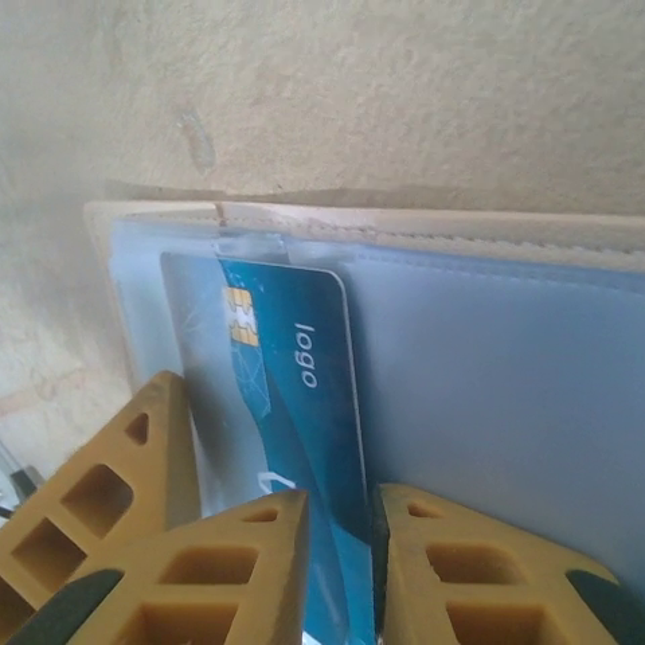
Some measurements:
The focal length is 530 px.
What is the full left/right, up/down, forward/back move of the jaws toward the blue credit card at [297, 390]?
0.8cm left, 2.0cm up and 0.9cm forward, relative to the hand.
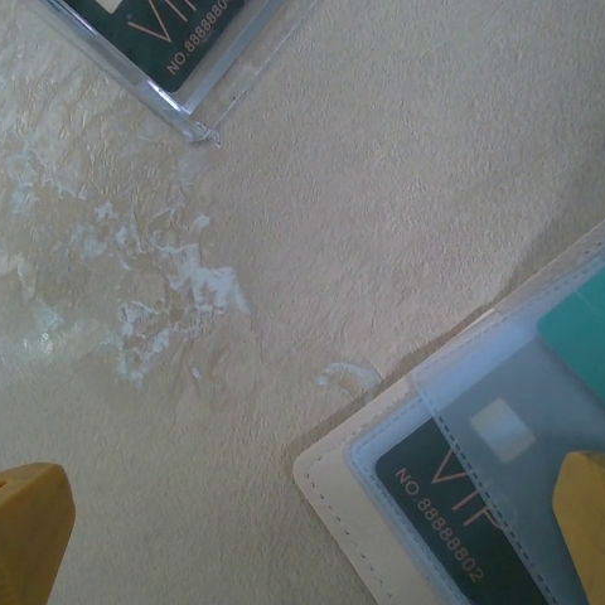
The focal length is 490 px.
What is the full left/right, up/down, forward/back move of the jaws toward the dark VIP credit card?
3.2cm right, 0.8cm down and 0.6cm forward, relative to the hand.
